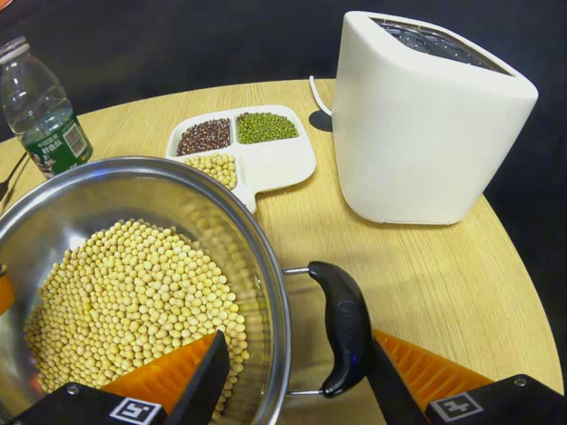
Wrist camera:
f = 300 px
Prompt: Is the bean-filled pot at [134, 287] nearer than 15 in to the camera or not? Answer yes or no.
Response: Yes

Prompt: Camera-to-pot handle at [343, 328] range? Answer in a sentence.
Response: Looking through the camera, the pot handle at [343, 328] is about 4.5 in away.

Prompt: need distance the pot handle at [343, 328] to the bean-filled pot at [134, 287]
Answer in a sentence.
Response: Measured point to point, the pot handle at [343, 328] and the bean-filled pot at [134, 287] are 5.9 in apart.

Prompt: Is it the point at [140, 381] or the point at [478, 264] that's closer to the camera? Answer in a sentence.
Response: Between the point at [140, 381] and the point at [478, 264], the one that comes first in depth is the point at [140, 381].

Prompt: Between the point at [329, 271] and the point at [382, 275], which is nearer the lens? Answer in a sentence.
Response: Weighing the point at [382, 275] against the point at [329, 271] for camera distance, the nearer is the point at [329, 271].

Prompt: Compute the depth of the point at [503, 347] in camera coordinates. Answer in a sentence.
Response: The distance from the camera to the point at [503, 347] is 5.7 in.

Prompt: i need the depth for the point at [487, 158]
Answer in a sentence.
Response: The z-distance from the camera to the point at [487, 158] is 6.1 in.

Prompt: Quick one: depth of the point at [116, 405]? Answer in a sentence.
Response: Relative to the camera, the point at [116, 405] sits at a depth of 2.4 in.

